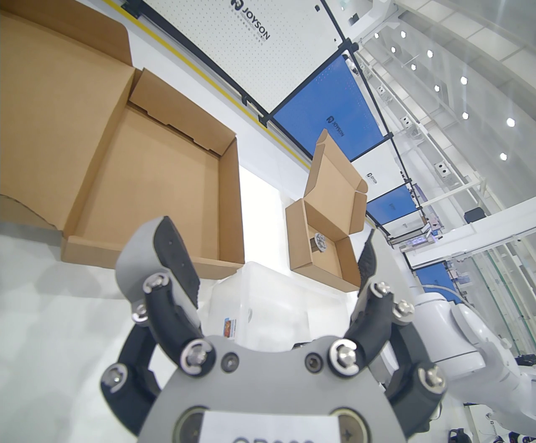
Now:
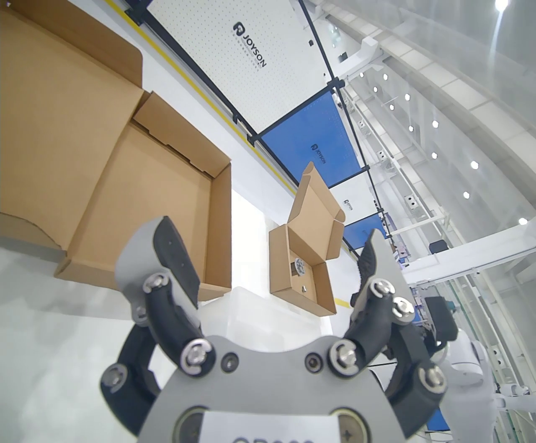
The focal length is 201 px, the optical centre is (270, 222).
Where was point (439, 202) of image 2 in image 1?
[473, 167]
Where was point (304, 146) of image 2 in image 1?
[319, 119]
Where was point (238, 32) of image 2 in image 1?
[237, 7]
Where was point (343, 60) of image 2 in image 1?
[354, 22]
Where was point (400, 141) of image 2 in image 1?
[426, 104]
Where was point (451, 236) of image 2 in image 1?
[488, 203]
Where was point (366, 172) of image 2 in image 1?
[389, 140]
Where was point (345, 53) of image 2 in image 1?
[356, 15]
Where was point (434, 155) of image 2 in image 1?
[464, 115]
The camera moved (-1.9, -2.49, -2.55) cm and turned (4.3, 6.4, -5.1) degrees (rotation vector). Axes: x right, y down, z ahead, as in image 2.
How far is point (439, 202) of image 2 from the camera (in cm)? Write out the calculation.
Match in image 1: (473, 167)
Lens distortion: too large to triangulate
Depth by eye ≈ 444.7 cm
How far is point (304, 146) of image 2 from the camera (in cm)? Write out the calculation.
Match in image 1: (319, 119)
Lens distortion: small
Corrected for the turn = (319, 119) rotated by (-4.3, -6.4, 5.1) degrees = (302, 143)
Disparity in y = 143 − 146 = -3 px, too small to triangulate
Depth by eye ≈ 253.7 cm
